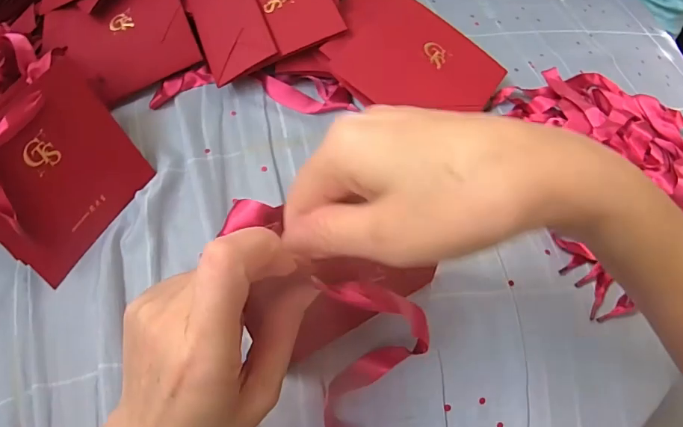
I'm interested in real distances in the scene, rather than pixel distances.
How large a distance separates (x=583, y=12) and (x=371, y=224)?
65.6 cm

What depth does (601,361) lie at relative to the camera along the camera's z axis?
31.1cm

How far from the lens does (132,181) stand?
1.253ft

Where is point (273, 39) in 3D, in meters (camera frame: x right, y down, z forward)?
(-0.067, -0.172, 0.430)

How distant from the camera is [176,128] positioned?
42.4cm

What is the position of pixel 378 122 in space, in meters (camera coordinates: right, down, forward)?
(0.013, -0.032, 0.158)

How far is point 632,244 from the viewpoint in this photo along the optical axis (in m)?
0.137

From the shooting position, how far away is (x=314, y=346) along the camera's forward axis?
0.316 meters

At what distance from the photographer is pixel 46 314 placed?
0.313 m

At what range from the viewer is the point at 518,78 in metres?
0.477

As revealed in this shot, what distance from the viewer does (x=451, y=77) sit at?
43.7 cm

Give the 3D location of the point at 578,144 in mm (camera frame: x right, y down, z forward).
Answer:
(77, -23, 135)

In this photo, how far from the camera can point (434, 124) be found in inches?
5.87
